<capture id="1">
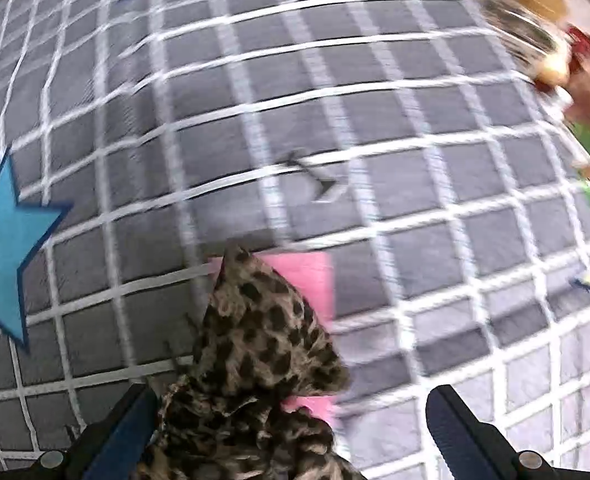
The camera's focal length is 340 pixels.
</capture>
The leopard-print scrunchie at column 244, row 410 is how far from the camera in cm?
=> 9.6
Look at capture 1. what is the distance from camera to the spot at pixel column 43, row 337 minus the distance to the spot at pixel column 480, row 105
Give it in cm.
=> -2.7
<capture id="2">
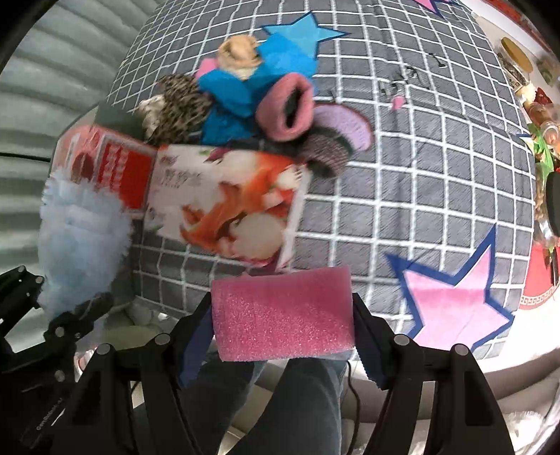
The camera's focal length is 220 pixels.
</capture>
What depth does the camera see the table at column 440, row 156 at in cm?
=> 18.6
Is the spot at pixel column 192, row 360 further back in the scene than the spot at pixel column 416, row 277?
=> Nope.
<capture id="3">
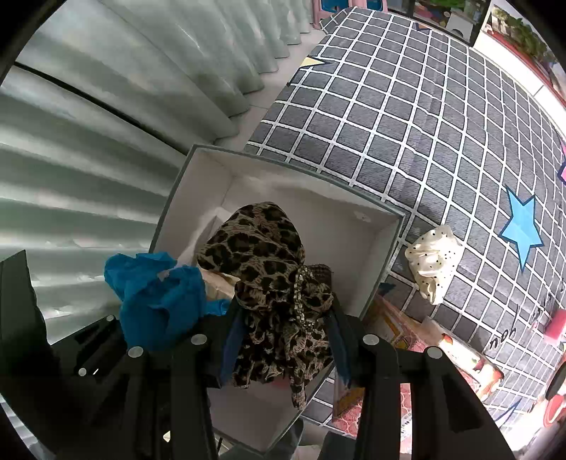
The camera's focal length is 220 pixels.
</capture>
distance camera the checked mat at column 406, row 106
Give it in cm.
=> 22.7
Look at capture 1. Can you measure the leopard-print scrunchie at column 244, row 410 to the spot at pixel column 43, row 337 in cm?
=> 11.5
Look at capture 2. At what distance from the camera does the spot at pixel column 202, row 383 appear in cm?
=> 32.9
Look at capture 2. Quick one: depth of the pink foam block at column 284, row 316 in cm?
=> 9.3
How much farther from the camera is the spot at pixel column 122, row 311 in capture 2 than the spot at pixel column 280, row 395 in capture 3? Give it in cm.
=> 69.2
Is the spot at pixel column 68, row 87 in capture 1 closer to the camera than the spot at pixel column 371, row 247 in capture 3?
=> Yep.
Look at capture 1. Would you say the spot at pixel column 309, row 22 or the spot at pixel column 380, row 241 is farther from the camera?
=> spot at pixel column 309, row 22
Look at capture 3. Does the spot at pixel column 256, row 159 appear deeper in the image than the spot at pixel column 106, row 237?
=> Nope.
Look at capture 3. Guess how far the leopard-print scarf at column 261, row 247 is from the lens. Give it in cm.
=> 10.3
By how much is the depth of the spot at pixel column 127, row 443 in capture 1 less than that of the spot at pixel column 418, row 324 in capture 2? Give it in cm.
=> 11.1
